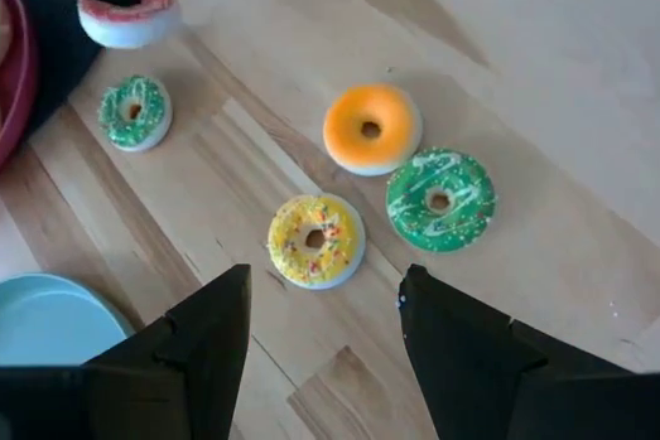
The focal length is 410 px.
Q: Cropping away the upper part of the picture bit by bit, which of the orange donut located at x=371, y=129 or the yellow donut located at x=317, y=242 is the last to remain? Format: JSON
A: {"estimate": "the yellow donut"}
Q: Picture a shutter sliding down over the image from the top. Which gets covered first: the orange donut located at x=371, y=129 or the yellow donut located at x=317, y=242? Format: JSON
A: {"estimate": "the orange donut"}
